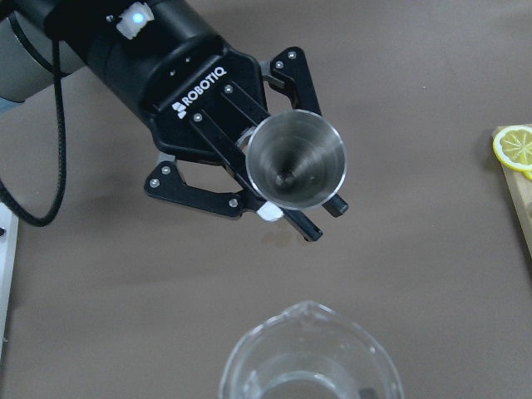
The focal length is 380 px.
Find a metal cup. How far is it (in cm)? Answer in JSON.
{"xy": [296, 164], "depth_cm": 22.2}
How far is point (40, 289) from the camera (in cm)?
43.5
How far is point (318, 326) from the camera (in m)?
0.389
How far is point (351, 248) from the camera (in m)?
0.427
